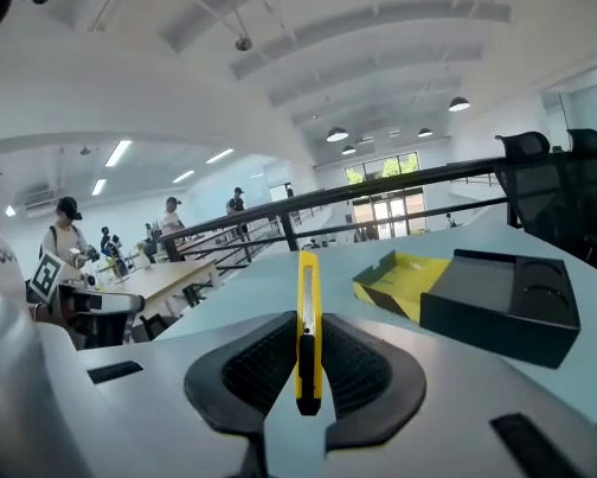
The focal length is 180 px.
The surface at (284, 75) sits 2.94 metres from the camera.
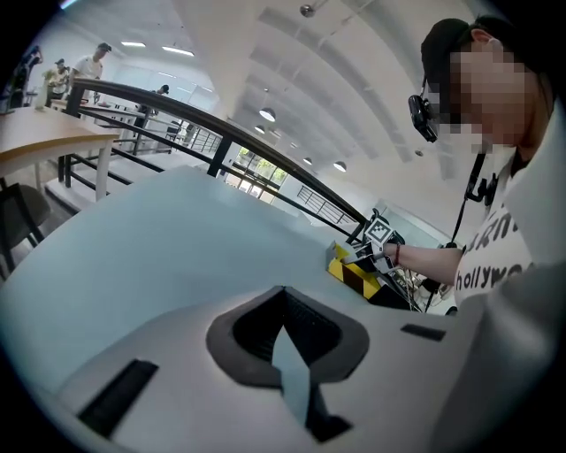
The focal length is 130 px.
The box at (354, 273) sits 0.35 metres from the camera.
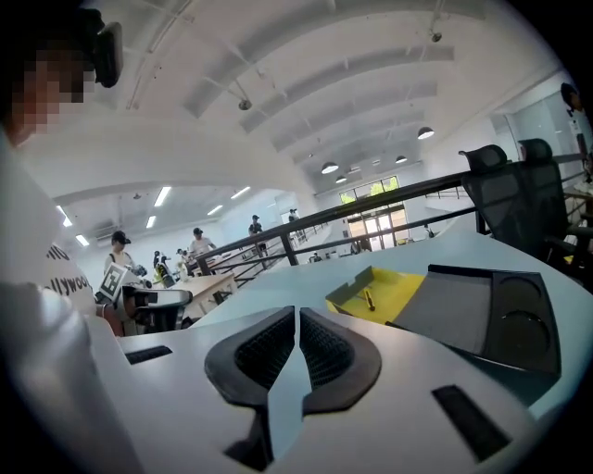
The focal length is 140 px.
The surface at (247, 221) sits 5.60 metres from the camera.
